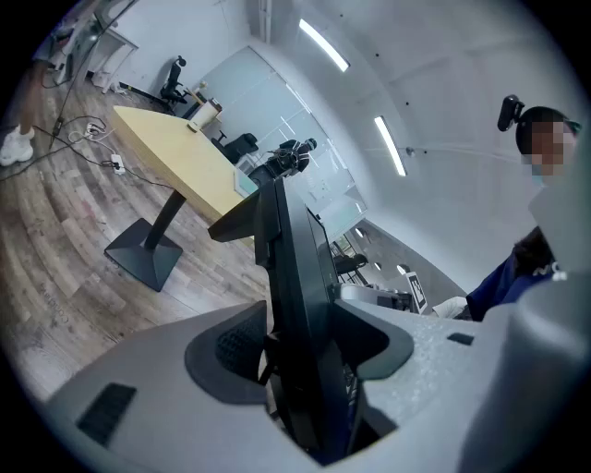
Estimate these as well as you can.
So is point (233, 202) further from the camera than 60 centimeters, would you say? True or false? False
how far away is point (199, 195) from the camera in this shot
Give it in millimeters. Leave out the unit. 324
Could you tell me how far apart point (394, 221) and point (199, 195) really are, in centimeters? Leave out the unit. 400.4
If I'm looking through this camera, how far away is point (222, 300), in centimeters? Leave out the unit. 94.9
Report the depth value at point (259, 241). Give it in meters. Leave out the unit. 0.112
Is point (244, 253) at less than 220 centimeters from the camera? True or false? True
